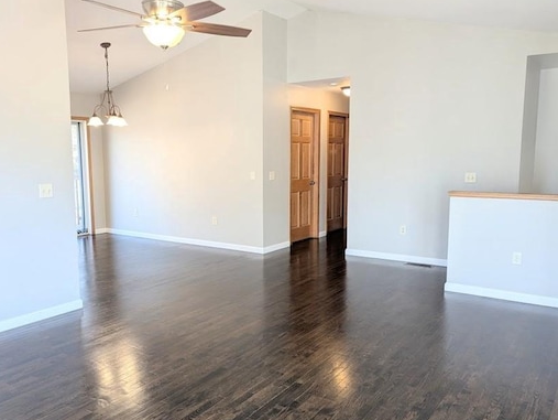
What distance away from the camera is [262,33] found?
646 cm

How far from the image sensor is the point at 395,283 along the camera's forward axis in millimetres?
5195

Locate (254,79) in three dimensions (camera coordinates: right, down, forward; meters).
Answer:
(-0.34, -1.79, 6.58)

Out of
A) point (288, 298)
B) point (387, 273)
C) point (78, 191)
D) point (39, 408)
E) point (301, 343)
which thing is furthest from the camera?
point (78, 191)

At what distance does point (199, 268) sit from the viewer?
5.92 metres

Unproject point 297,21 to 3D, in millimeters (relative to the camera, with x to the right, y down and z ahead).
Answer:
(260, -2657, 6791)

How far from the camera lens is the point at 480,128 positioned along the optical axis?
223 inches

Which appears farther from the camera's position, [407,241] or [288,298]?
[407,241]

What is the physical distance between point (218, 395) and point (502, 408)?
5.21 feet

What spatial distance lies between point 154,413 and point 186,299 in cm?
213

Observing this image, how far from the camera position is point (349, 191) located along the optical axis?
21.9ft

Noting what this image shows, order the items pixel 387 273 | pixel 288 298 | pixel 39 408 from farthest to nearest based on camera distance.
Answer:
pixel 387 273 > pixel 288 298 > pixel 39 408

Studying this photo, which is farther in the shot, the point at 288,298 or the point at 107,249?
the point at 107,249

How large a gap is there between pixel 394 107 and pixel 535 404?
14.0 ft

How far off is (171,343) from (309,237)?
4.82 meters

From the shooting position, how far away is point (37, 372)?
3.01 meters

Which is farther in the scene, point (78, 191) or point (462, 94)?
point (78, 191)

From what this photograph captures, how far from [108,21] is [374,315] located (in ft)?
14.7

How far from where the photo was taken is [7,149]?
371cm

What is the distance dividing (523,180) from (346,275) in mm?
2333

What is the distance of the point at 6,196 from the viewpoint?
3.73m

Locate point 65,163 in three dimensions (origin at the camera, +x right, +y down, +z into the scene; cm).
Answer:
(-189, -41, 414)

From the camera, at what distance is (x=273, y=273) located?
565cm
